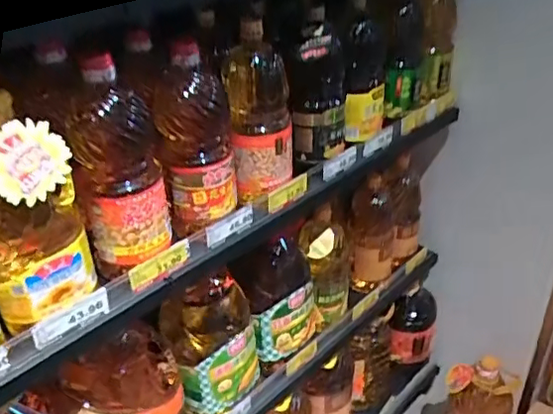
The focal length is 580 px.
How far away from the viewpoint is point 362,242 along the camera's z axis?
1276 millimetres

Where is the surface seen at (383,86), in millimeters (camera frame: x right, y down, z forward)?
(198, -224, 1070)

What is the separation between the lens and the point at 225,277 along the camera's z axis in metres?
0.988

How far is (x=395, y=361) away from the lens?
60.49 inches

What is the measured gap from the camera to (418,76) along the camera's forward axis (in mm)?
1137

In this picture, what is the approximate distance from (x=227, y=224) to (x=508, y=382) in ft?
2.897

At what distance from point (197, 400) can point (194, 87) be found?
561 millimetres

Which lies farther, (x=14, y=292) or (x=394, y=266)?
(x=394, y=266)

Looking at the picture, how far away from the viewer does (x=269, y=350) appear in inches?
43.80

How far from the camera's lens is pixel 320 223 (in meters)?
1.164

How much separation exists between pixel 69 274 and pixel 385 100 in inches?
26.94

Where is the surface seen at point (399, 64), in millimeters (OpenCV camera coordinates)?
(232, -268, 1085)

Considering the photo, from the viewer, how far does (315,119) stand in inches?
37.80

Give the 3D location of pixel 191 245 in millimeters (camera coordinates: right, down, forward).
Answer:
(-120, 54, 819)

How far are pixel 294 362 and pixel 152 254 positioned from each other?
50.8 cm

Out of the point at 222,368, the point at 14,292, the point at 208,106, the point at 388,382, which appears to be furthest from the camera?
the point at 388,382

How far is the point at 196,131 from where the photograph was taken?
774 mm

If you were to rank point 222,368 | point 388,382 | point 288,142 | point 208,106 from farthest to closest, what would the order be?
point 388,382, point 222,368, point 288,142, point 208,106

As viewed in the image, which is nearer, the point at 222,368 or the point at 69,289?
the point at 69,289

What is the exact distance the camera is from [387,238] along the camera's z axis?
4.324 ft

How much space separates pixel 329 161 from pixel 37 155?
20.52 inches

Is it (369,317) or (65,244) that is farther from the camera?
(369,317)

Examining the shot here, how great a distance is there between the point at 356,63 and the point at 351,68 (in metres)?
0.018
